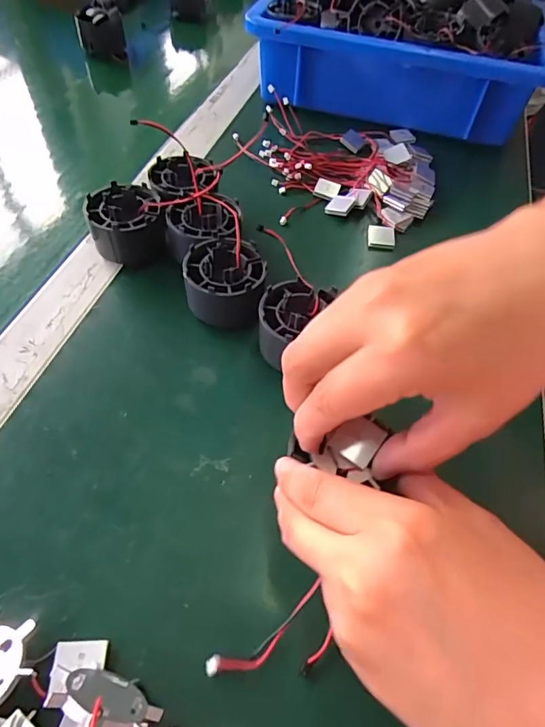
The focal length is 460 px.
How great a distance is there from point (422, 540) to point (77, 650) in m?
0.153

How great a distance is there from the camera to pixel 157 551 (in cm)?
22.2

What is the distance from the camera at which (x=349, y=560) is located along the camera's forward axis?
0.495 feet

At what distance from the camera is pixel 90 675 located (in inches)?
6.97

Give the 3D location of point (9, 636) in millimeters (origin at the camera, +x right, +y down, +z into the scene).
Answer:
(-109, 113, 190)

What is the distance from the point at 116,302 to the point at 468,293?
0.237 metres

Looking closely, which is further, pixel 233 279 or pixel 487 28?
pixel 487 28

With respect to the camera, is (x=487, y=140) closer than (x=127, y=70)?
Yes

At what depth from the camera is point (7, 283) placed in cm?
32.5

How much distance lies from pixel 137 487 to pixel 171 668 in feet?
0.273

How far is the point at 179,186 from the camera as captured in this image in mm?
338

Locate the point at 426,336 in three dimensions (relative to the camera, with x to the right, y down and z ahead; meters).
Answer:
(0.050, -0.009, 0.149)

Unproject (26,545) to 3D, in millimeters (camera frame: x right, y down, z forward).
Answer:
(-116, 86, 217)

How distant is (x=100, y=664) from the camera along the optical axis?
0.191 m

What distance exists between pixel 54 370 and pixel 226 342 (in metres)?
0.106

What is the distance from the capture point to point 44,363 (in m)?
0.282

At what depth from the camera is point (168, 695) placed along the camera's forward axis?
0.190 m

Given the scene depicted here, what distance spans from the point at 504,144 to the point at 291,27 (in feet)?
0.782

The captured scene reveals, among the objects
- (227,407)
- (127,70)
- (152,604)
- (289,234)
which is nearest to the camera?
(152,604)

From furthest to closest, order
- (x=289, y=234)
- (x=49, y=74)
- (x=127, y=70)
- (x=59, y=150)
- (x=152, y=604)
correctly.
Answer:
(x=59, y=150), (x=49, y=74), (x=127, y=70), (x=289, y=234), (x=152, y=604)

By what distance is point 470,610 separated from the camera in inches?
5.25

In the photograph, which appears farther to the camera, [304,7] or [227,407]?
[304,7]

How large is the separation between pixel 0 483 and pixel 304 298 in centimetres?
19.4
